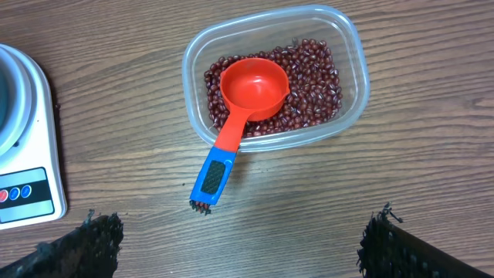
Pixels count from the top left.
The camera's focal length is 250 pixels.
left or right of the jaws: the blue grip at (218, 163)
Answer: left
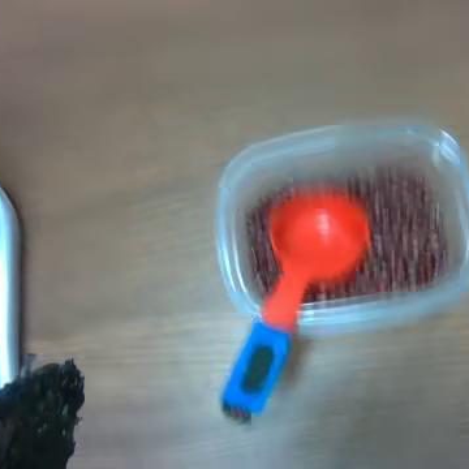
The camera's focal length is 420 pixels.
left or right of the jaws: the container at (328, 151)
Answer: right
